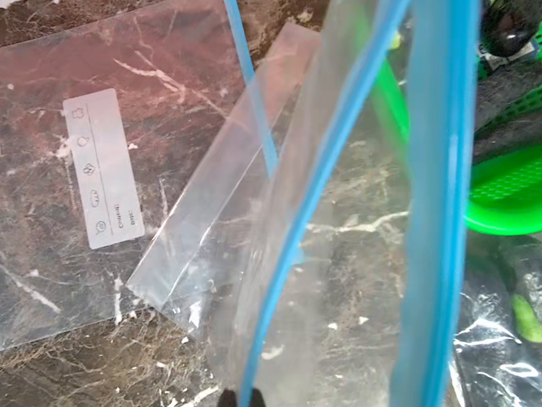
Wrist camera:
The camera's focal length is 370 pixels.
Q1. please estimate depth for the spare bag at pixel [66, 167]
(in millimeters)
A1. That's 336 mm.

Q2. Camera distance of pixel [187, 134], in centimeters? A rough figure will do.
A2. 35 cm.

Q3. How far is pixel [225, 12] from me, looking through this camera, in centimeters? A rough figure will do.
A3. It's roughly 36 cm from the lens.

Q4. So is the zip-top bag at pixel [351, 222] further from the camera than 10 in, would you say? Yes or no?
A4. Yes.

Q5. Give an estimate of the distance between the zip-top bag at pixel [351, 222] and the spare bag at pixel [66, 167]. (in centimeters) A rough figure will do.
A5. Somewhere around 27 cm.

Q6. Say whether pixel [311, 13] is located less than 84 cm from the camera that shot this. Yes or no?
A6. Yes.

